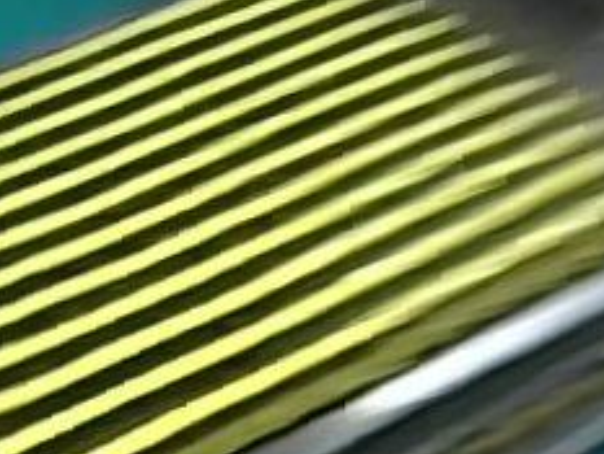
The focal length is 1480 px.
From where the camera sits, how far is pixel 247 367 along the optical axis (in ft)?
1.617

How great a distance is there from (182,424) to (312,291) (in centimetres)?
8.3

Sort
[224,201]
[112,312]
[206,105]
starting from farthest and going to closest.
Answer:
[206,105] → [224,201] → [112,312]

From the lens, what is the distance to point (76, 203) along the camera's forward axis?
22.46 inches

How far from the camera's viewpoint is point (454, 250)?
544 mm

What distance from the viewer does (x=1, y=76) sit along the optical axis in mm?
649

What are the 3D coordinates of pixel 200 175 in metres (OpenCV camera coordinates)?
(-0.041, -0.021, 0.595)

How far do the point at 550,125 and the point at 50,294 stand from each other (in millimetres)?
228

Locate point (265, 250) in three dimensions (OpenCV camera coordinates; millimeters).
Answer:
(-14, 9, 552)

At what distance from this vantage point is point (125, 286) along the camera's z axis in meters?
0.529

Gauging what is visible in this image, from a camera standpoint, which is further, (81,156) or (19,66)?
(19,66)

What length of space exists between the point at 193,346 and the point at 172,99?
0.164m

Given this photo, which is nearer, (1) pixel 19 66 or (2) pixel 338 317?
(2) pixel 338 317

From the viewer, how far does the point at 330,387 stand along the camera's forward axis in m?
0.502

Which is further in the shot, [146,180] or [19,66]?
[19,66]

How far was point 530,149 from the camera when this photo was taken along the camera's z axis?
0.610 m

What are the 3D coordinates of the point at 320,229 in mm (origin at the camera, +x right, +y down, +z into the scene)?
(7, 1, 573)

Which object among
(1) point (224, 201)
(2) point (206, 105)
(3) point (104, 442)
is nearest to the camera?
(3) point (104, 442)

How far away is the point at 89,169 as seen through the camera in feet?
1.939

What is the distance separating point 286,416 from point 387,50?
9.11 inches

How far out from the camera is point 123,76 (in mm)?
643

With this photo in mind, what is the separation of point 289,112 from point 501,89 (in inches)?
3.50

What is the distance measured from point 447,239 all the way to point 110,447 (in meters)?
0.158
